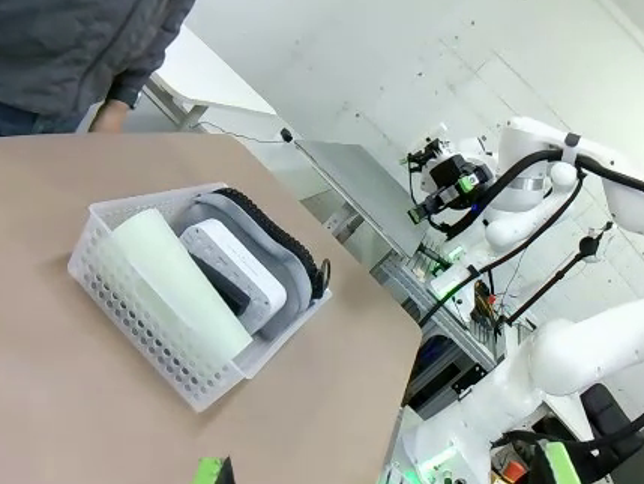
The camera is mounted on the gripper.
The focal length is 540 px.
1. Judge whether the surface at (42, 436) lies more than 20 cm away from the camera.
Yes
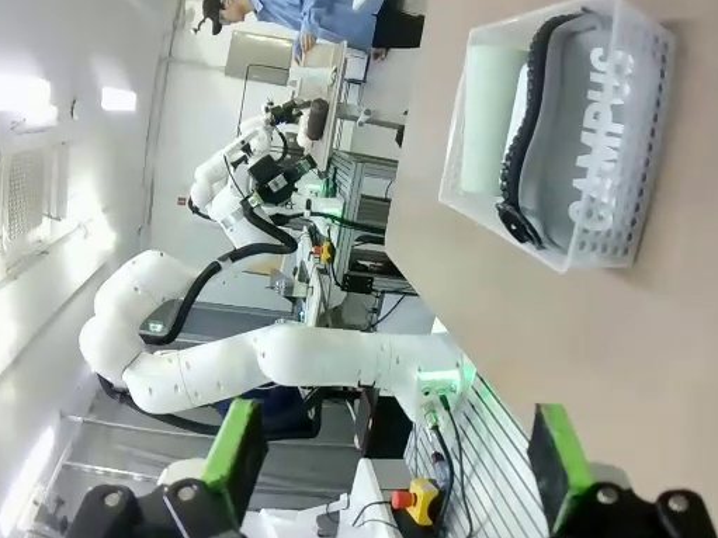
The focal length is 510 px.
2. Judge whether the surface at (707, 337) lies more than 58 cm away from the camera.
No
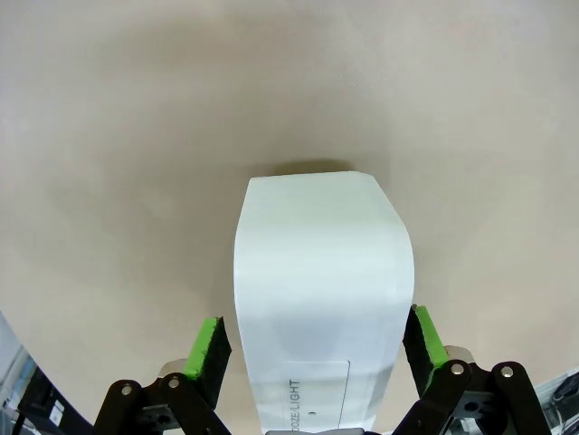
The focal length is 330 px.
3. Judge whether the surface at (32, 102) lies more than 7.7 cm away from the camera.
Yes
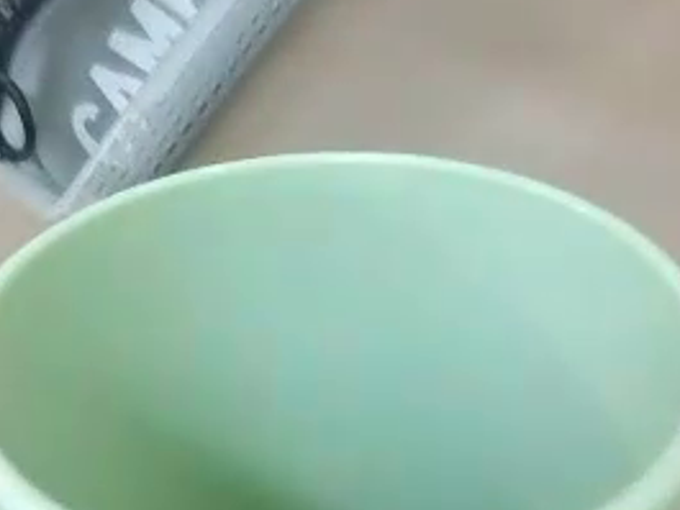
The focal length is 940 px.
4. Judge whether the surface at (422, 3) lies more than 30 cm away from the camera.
Yes
